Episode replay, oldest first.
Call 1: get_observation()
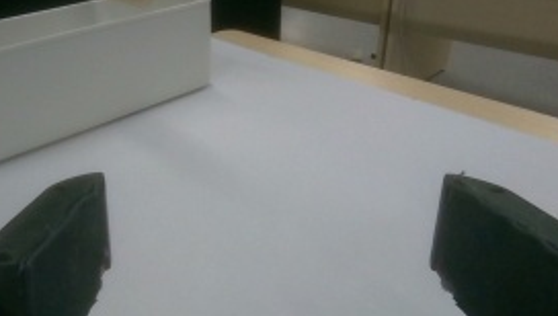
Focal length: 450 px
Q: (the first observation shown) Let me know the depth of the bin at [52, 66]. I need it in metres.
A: 0.351 m
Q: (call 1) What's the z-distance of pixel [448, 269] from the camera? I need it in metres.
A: 0.099 m
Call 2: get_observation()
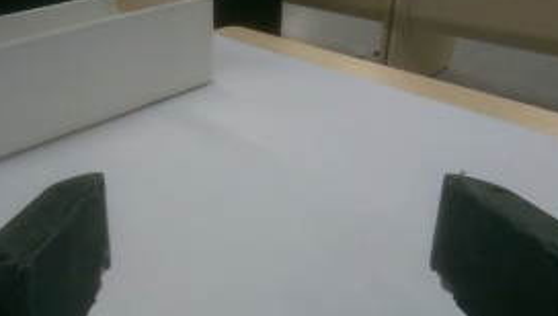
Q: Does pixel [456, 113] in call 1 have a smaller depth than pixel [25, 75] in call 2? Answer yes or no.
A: no
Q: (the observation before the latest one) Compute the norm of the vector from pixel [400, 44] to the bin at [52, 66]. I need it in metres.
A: 1.735 m
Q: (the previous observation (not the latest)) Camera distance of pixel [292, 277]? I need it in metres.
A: 0.259 m
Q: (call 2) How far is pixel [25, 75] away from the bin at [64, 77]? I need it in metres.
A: 0.032 m
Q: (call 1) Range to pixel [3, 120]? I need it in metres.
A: 0.339 m
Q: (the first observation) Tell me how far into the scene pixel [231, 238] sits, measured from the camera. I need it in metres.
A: 0.285 m
